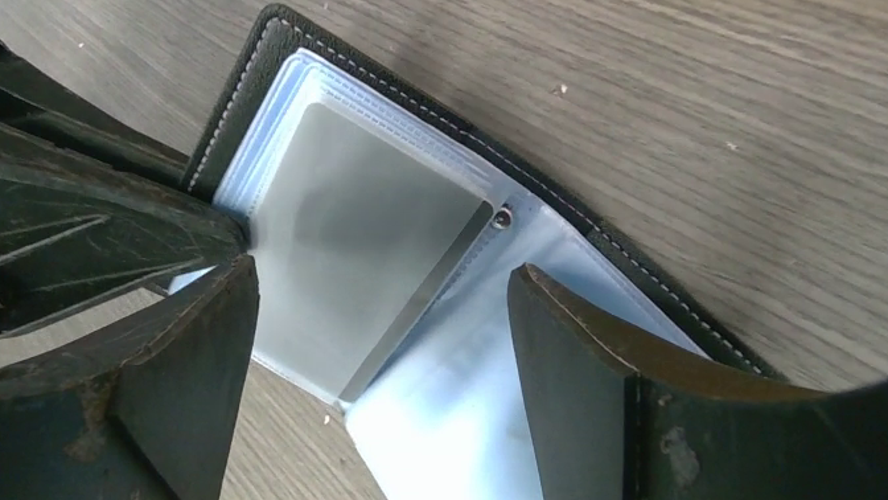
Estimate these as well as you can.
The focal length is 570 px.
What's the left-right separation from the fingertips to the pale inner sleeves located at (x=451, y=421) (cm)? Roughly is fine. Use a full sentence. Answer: For the fingers to line up with the pale inner sleeves located at (x=451, y=421), the hand should shift 2 centimeters to the right.
